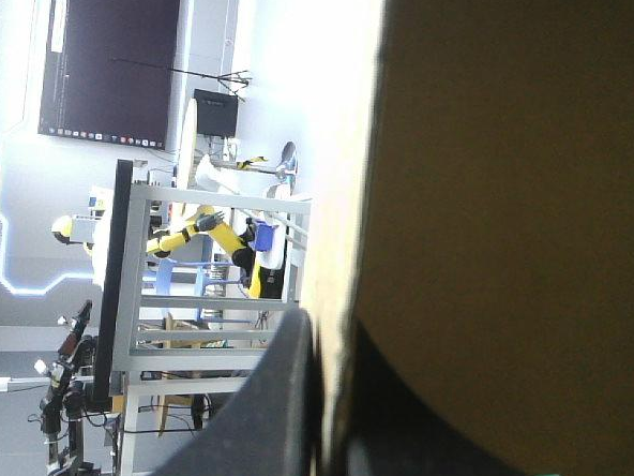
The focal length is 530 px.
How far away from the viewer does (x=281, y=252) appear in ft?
8.27

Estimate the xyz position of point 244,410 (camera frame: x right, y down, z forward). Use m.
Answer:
(-0.011, 0.025, 0.079)

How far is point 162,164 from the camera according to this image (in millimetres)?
5838

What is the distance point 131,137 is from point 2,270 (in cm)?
188.3

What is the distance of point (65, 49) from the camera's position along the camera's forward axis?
17.614ft

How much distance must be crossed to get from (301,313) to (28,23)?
6294 millimetres

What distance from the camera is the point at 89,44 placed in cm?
544.1

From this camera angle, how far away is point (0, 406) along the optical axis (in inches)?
183.63

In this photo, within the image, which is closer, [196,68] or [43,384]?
[43,384]

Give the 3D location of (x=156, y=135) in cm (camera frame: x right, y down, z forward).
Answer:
(-176.4, -113.0, 579.3)

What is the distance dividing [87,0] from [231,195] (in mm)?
4669

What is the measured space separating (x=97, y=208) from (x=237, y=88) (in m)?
3.58

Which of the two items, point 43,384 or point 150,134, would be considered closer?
point 43,384

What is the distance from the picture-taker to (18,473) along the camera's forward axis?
13.293ft

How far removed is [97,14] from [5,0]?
2.781 ft

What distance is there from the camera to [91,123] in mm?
5562

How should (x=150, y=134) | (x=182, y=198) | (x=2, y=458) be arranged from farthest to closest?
1. (x=150, y=134)
2. (x=2, y=458)
3. (x=182, y=198)

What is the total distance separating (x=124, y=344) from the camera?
5.956ft

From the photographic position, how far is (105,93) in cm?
555.9

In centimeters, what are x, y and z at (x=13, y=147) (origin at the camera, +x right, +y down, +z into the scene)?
(-308.0, -92.3, 537.6)

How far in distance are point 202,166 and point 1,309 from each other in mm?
4308

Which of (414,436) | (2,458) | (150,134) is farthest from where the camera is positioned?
(150,134)

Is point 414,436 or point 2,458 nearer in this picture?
point 414,436
